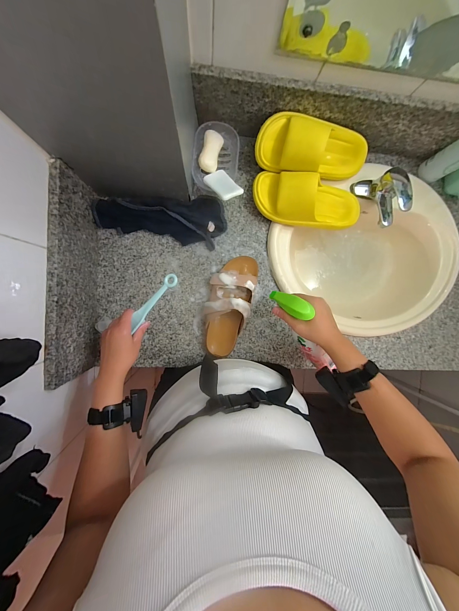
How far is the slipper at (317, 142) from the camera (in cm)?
50.8
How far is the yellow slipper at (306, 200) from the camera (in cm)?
53.4
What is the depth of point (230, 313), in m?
0.511
